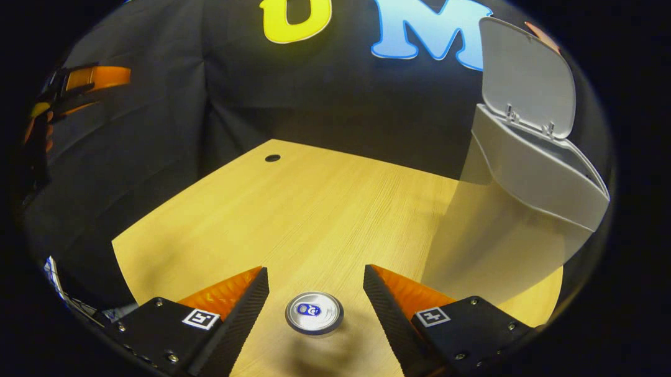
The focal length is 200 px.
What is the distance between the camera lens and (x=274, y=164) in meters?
0.616

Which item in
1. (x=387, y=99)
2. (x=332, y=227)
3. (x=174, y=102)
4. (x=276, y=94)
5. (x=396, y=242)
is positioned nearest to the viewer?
(x=396, y=242)

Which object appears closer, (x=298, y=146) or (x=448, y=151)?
(x=448, y=151)

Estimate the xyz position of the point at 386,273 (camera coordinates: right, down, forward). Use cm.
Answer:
(3.8, 7.0, 12.9)

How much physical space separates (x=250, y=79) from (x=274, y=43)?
198 mm

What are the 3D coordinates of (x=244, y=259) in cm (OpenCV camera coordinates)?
(-16.5, 15.2, 31.9)

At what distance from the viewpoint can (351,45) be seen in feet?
1.306

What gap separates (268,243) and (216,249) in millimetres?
112

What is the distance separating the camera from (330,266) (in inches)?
12.46

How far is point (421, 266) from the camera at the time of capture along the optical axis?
12.12 inches

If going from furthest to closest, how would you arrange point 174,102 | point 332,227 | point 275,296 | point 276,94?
point 174,102, point 276,94, point 332,227, point 275,296

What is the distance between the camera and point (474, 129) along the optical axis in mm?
203

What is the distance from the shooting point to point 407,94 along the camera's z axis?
0.439 metres

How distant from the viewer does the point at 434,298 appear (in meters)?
0.087

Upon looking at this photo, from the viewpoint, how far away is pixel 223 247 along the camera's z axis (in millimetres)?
337

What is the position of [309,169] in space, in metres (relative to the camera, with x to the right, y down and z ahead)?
(-0.076, -0.063, 0.586)

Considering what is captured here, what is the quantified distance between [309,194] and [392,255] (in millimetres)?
259

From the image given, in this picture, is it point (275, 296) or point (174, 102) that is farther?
point (174, 102)

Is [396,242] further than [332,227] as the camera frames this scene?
No

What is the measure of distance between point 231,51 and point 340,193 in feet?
2.468

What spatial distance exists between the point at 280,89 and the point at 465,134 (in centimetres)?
60.3

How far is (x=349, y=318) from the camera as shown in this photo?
234mm

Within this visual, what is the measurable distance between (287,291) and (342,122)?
53.8 centimetres
